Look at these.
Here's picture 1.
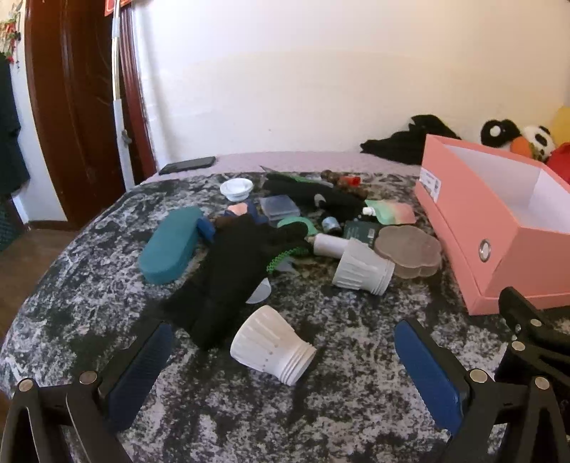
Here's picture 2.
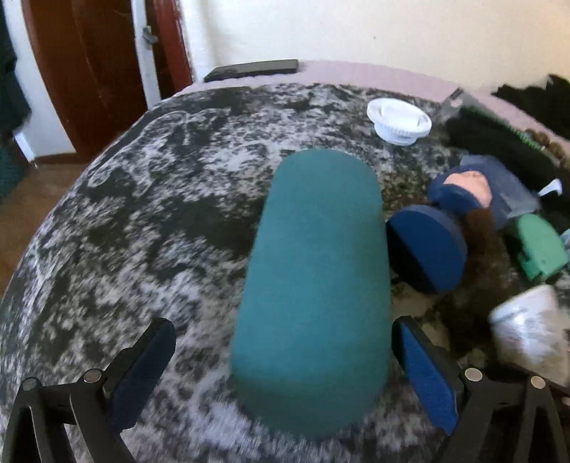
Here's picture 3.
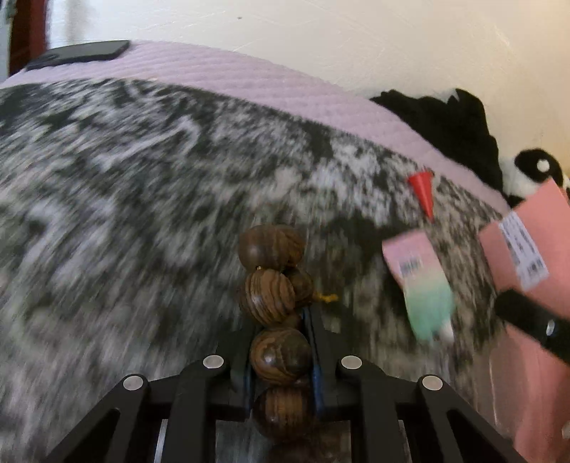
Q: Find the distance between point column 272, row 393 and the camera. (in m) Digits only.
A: 0.072
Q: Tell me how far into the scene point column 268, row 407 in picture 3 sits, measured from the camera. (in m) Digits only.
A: 0.068
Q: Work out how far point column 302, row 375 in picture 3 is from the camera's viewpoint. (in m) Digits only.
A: 0.075
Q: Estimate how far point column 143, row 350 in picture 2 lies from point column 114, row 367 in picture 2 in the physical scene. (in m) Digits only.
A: 0.015
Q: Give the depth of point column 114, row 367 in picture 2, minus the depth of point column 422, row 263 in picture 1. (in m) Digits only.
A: -0.186
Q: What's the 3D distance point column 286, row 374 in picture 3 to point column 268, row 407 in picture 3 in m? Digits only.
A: 0.017
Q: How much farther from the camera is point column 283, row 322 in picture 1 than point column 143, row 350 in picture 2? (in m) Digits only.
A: 0.115
